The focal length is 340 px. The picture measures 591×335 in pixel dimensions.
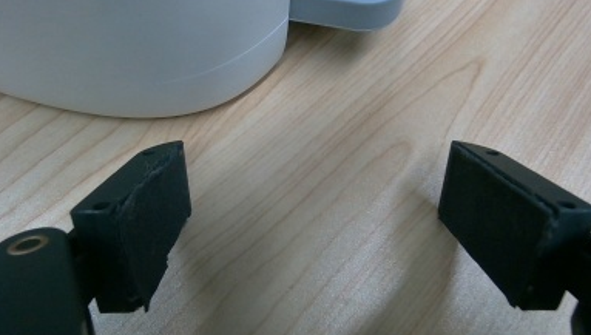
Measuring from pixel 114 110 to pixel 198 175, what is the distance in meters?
0.035

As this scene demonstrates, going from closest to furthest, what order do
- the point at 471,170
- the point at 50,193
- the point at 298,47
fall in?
the point at 471,170
the point at 50,193
the point at 298,47

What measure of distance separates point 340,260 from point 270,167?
37 mm

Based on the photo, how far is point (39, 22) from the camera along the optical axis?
83 millimetres

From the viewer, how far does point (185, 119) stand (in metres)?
0.118

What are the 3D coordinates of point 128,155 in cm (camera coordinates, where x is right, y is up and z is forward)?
(-5.6, 0.4, 11.1)

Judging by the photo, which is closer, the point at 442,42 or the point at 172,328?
the point at 172,328

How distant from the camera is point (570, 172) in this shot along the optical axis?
11.1 centimetres

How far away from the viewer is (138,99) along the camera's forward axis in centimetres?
10.5

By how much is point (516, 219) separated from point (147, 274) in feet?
0.261

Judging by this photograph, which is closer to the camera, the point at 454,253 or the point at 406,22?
the point at 454,253

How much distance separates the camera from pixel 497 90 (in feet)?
0.410

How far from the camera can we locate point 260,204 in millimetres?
105

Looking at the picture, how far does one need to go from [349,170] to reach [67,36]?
0.088 m

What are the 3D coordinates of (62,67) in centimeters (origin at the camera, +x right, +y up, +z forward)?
(-6.7, 2.9, 9.5)

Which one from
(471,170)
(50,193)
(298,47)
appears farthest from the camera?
(298,47)

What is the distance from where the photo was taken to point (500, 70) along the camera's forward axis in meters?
0.129

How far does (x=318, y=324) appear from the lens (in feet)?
0.297

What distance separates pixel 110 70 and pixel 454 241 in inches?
4.43

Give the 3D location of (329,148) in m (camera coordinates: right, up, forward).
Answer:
(0.011, 0.006, 0.114)

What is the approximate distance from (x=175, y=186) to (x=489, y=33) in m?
0.136

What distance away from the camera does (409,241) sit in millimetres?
101

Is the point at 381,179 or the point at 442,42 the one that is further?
the point at 442,42
